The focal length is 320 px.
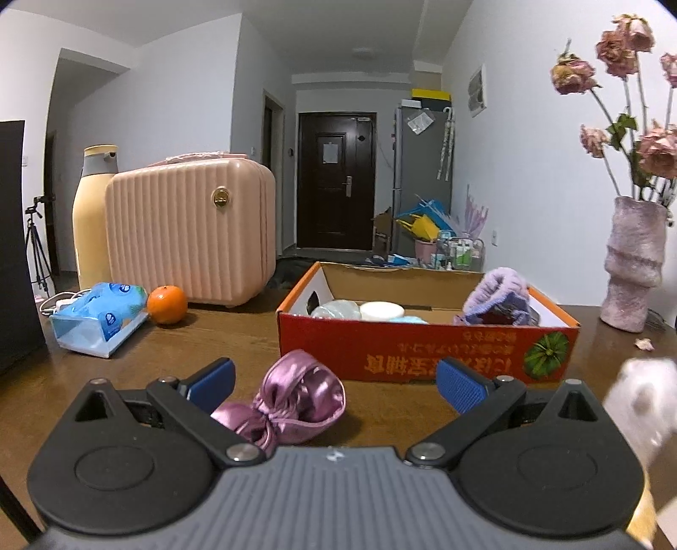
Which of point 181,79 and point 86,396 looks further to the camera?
point 181,79

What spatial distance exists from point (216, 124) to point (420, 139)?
1.880 metres

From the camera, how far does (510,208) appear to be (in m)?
1.484

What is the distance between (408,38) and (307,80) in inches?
70.55

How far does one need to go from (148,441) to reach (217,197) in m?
0.426

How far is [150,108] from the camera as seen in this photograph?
7.861ft

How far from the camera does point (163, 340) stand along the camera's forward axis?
14.76 inches

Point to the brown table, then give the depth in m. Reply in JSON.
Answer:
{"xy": [236, 338], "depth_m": 0.397}

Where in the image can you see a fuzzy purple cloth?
(499,292)

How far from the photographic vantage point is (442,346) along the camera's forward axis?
29.0cm

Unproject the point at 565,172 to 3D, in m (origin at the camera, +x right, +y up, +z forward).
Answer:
(0.874, 0.420, 0.921)

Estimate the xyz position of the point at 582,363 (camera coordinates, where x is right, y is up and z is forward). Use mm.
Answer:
(329, -108, 320)

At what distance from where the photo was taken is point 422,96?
2.686 meters

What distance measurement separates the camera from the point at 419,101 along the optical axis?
2.632 metres

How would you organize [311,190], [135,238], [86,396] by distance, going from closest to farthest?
[86,396]
[135,238]
[311,190]

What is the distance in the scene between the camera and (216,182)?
422 mm

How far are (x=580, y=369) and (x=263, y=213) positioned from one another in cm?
51.7

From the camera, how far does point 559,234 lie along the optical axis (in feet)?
3.287

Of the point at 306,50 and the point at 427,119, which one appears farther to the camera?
the point at 306,50
